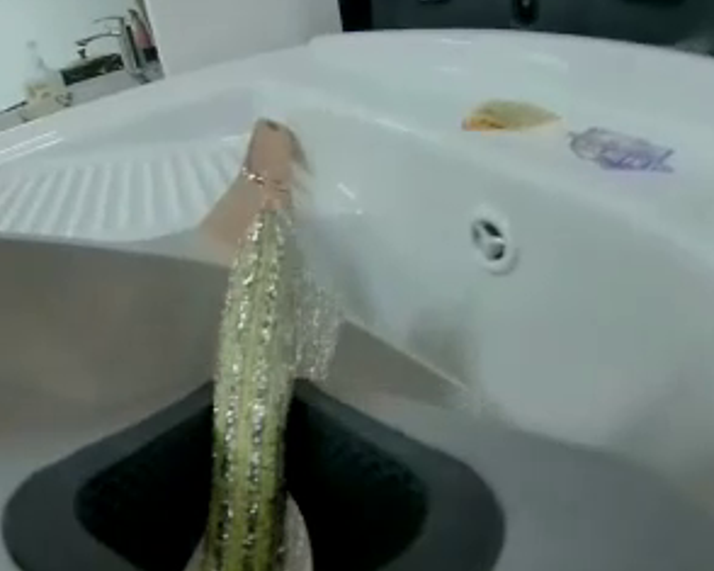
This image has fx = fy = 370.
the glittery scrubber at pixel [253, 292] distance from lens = 3.8in.
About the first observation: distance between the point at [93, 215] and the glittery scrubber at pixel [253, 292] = 7.0in.
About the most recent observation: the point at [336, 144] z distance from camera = 9.0in.
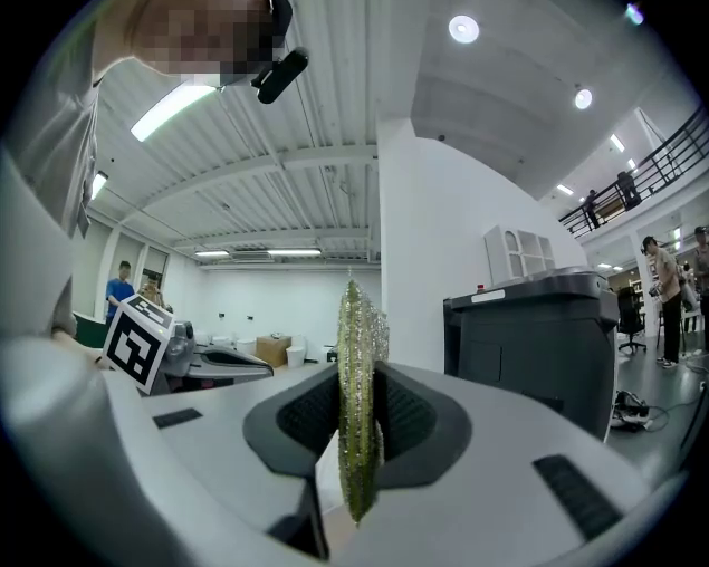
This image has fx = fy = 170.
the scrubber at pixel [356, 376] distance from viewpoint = 3.2in.
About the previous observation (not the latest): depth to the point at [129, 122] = 10.7in.
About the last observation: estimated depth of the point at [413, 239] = 27.8in.
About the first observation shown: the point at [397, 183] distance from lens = 7.3in.
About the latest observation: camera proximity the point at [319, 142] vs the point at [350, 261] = The point at [319, 142].
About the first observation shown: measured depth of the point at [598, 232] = 4.3in.
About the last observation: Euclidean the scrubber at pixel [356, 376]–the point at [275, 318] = 189.8in.
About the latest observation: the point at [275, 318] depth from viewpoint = 169.5in.
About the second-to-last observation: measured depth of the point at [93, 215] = 7.7in.
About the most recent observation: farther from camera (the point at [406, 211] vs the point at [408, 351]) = The point at [406, 211].
